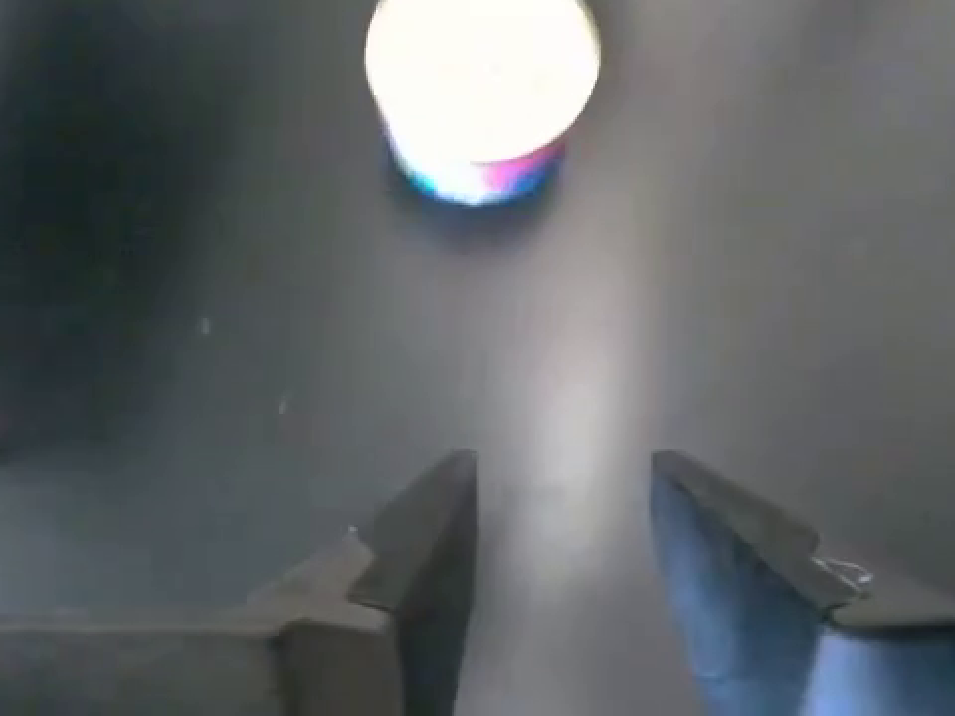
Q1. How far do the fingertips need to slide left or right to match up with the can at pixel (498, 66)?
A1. It comes to 1.3 centimetres left.

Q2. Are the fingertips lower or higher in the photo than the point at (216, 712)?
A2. In the photo, the fingertips appear higher than the point at (216, 712).

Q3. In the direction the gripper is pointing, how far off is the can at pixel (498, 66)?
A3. Looks like 10.0 centimetres.

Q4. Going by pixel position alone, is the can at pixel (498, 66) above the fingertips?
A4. Yes.

